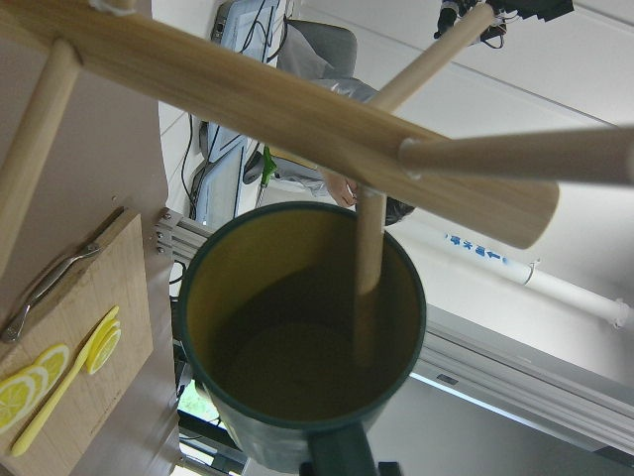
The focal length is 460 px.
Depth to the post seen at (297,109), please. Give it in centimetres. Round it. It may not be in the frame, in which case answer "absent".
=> About 15 centimeters
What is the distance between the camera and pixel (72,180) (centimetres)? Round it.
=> About 40 centimeters
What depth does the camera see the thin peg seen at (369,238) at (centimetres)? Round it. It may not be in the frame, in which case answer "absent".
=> About 16 centimeters
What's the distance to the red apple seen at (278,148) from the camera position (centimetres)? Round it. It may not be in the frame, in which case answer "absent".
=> absent
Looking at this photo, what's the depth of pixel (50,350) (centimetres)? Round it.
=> About 43 centimeters
